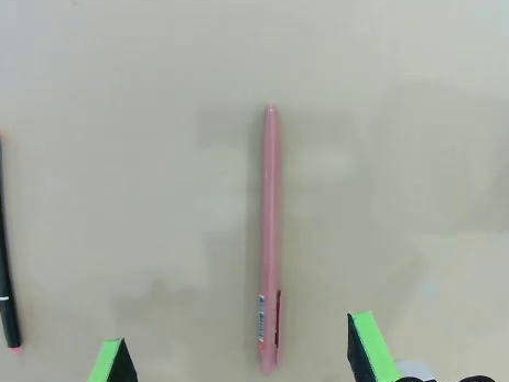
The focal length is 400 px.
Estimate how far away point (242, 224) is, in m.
0.209
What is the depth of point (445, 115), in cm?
19.7
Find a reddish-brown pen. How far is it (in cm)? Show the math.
Position in the image: (269, 240)
Endpoints: (268, 371), (275, 107)
Size in the image = √((275 − 268)² + (371 − 107)²) = 264 px
Physical size ≈ 14.3 cm
Distance = focal length × physical size / size in the image = 400 × 14.3 / 264 = 21.7 cm
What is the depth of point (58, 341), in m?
0.221
